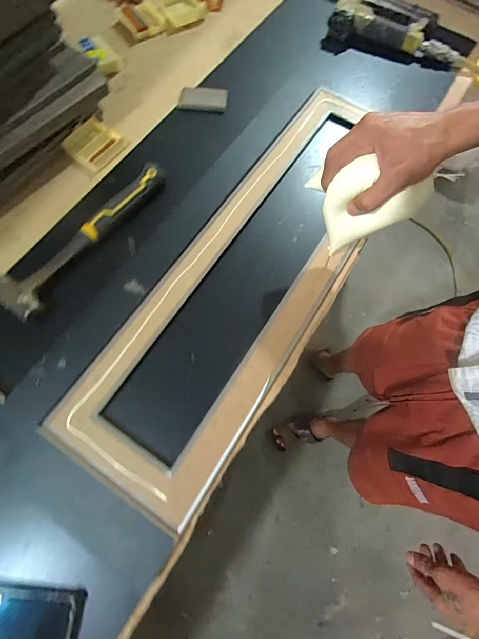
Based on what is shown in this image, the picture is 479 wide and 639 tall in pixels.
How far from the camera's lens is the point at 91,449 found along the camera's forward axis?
1.112ft

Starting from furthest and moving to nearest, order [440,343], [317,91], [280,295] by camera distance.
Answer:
[317,91], [440,343], [280,295]

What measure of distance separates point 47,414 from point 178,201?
32.6 centimetres

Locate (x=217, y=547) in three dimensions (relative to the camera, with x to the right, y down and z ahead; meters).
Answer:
(-0.072, 0.740, 0.992)

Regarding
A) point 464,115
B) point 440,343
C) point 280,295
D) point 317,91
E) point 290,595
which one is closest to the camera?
point 464,115

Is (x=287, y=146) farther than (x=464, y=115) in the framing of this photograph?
Yes

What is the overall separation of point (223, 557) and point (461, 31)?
4.854 ft

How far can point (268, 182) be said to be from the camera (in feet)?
1.548

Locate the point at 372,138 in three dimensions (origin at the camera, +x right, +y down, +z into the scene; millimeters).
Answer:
(130, -176, 298)

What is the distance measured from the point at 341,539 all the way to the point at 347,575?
98 millimetres

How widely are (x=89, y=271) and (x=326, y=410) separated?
1.062 m

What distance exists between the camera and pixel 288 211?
0.463 meters

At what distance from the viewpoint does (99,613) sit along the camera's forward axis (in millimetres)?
297

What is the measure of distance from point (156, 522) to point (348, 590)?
1047 millimetres

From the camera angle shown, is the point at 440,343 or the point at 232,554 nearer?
the point at 440,343

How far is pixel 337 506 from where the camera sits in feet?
3.617

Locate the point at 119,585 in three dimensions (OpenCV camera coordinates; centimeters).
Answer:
(-11.9, 26.4, 30.4)

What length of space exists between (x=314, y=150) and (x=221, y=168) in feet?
0.528

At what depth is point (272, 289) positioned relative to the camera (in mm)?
426

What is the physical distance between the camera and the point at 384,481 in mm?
597

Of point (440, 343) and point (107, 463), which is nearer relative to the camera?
point (107, 463)

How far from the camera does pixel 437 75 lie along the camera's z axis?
1.895 feet

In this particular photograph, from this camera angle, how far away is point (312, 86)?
0.550 m
